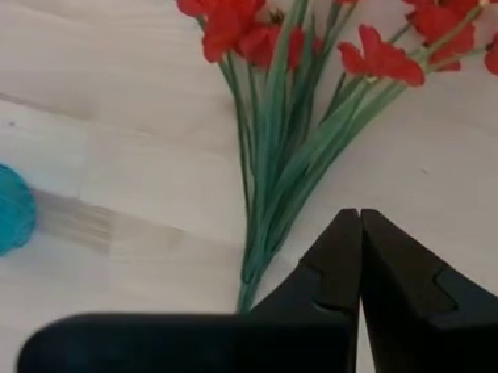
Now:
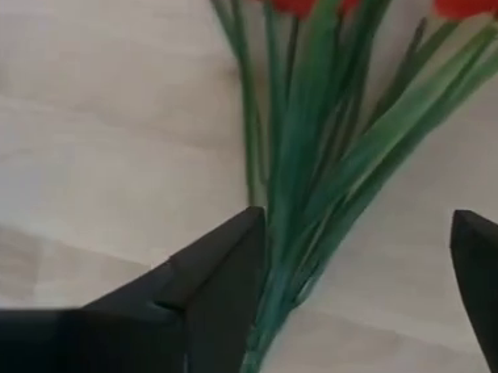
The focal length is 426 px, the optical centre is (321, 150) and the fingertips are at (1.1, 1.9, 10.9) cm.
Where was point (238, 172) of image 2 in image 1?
[237, 168]
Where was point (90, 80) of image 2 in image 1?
[146, 112]
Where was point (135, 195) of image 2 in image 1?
[175, 183]
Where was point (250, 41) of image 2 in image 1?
[240, 87]
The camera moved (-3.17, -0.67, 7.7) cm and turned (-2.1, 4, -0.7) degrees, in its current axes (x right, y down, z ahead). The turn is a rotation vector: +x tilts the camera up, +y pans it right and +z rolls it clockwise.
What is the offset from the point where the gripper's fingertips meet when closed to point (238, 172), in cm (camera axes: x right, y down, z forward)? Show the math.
Match in image 1: (237, 168)
Lens distortion: small
With the camera's turn undone = (237, 168) rotated by (2.1, -4, 0.7) degrees = (206, 151)
Parallax in x = 206 − 238 = -32 px
Pixels from centre = 206 − 321 = -115 px
Depth = (focal length × move right − pixels from centre × move ahead) / parallax = (426 × (-3.17) − (-115) × 7.7) / (-32) = (-1350.42 − (-885.5)) / (-32) = -464.92 / (-32) = 14.5 cm
Right of the camera = (x − centre x) × depth / focal length = (238 − 321) × 14.5 / 426 = -2.8 cm
Down from the camera = (y − centre y) × depth / focal length = (172 − 150) × 14.5 / 426 = 0.7 cm
Offset = (right, down, depth) − fingertips = (-2.8, 0.7, 14.5) − (1.1, 1.9, 10.9) = (-3.9, -1.2, 3.6) cm
Would closing now pinch that exact spot? no
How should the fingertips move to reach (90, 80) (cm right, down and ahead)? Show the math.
Match in image 1: (146, 112)
Lens distortion: small
With the camera's turn undone = (146, 112) rotated by (2.1, -4, 0.7) degrees = (110, 92)
Parallax in x = 110 − 90 = 20 px
Pixels from centre = 110 − 321 = -211 px
Depth = (focal length × move right − pixels from centre × move ahead) / parallax = (426 × (-3.17) − (-211) × 7.7) / 20 = (-1350.42 − (-1624.7)) / 20 = 274.28 / 20 = 13.7 cm
Right of the camera = (x − centre x) × depth / focal length = (90 − 321) × 13.7 / 426 = -7.4 cm
Down from the camera = (y − centre y) × depth / focal length = (80 − 150) × 13.7 / 426 = -2.3 cm
Offset = (right, down, depth) − fingertips = (-7.4, -2.3, 13.7) − (1.1, 1.9, 10.9) = (-8.5, -4.2, 2.8) cm
Would closing now pinch that exact spot? no
